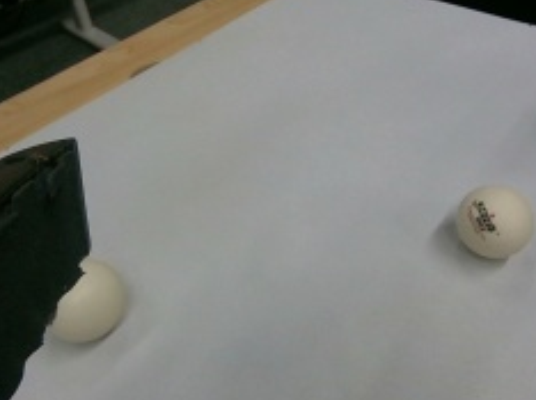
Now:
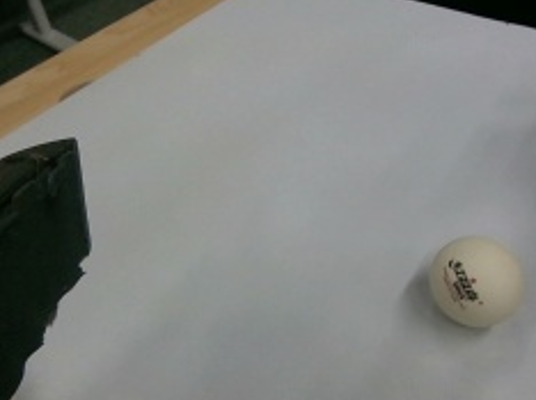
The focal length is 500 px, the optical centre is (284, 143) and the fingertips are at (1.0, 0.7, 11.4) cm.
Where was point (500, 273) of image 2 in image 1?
[515, 211]
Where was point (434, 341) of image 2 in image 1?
[457, 272]
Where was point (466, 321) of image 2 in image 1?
[485, 252]
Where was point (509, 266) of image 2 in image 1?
[522, 207]
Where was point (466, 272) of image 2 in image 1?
[486, 208]
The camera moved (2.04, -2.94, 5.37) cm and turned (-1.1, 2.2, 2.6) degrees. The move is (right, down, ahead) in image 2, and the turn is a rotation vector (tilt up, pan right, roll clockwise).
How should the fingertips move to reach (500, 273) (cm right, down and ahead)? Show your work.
Match in image 1: (515, 211)
Lens distortion: small
Corrected for the turn = (515, 211) rotated by (1.1, -2.2, -2.6) degrees = (494, 190)
Shift in y = 190 - 273 = -83 px
Pixels from centre = 190 - 143 = 47 px
Depth = (focal length * move down - pixels from centre * move ahead) / shift = (500 * (-2.94) - 47 * 5.37) / (-83) = (-1470 - 252.39) / (-83) = -1722.39 / (-83) = 20.8 cm
Right of the camera = (x - centre x) * depth / focal length = (500 - 284) * 20.8 / 500 = 9.0 cm
Down from the camera = (y - centre y) * depth / focal length = (273 - 143) * 20.8 / 500 = 5.4 cm
Offset = (right, down, depth) - fingertips = (9.0, 5.4, 20.8) - (1.0, 0.7, 11.4) = (8.0, 4.7, 9.4) cm
Between the fingers? no
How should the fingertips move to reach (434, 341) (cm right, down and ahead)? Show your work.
Match in image 1: (457, 272)
Lens distortion: small
Corrected for the turn = (457, 272) rotated by (1.1, -2.2, -2.6) degrees = (440, 253)
Shift in y = 253 - 341 = -88 px
Pixels from centre = 253 - 143 = 110 px
Depth = (focal length * move down - pixels from centre * move ahead) / shift = (500 * (-2.94) - 110 * 5.37) / (-88) = (-1470 - 590.7) / (-88) = -2060.7 / (-88) = 23.4 cm
Right of the camera ≈ 7.1 cm
Down from the camera ≈ 9.4 cm
Offset = (right, down, depth) - fingertips = (7.1, 9.4, 23.4) - (1.0, 0.7, 11.4) = (6.1, 8.7, 12.0) cm
Between the fingers? no
